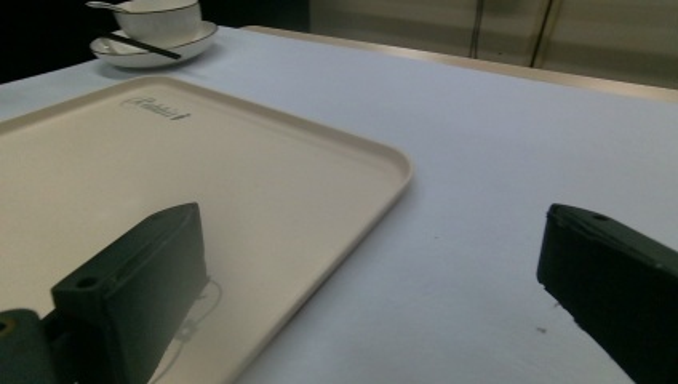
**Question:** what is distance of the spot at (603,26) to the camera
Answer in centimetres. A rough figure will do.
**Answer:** 131 cm

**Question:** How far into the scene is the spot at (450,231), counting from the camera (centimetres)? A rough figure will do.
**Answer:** 22 cm

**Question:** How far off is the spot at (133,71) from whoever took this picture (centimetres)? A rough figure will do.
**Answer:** 47 cm

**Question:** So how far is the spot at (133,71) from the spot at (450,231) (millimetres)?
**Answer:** 477 mm

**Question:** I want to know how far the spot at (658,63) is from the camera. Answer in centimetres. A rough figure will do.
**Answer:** 126 cm

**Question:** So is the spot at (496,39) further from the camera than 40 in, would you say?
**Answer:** yes

